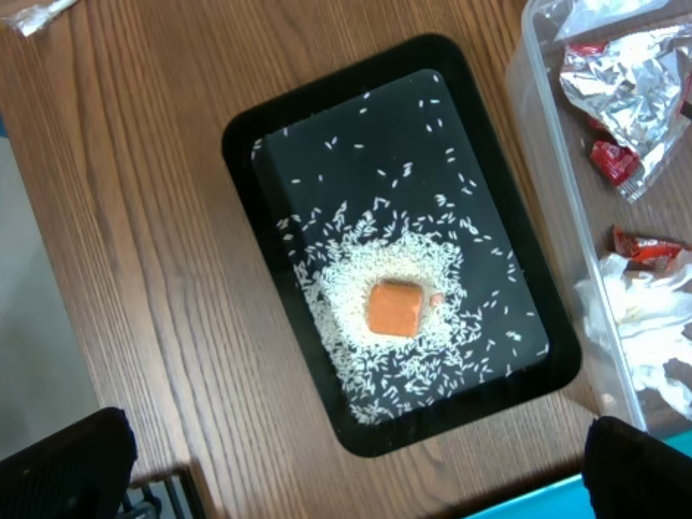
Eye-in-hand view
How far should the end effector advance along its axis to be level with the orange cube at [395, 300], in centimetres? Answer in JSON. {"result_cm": 23.7}
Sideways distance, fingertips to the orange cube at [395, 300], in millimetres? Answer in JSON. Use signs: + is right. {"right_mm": 27}
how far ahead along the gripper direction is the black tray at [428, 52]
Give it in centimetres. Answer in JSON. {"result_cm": 33.1}
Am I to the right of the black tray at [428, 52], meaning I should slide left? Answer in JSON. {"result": false}
